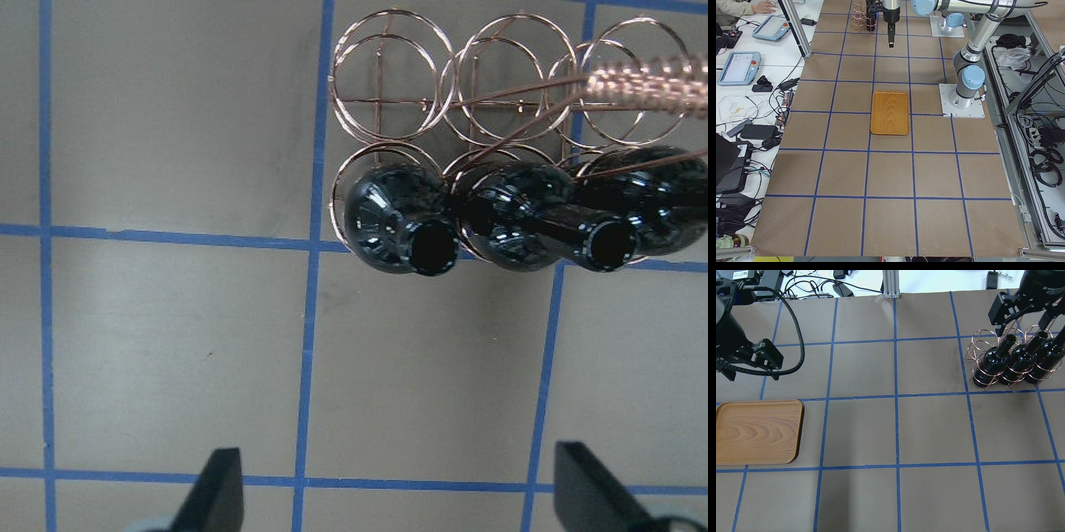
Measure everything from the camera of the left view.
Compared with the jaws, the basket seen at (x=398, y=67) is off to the right.
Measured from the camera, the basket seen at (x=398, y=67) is forty-six centimetres away.
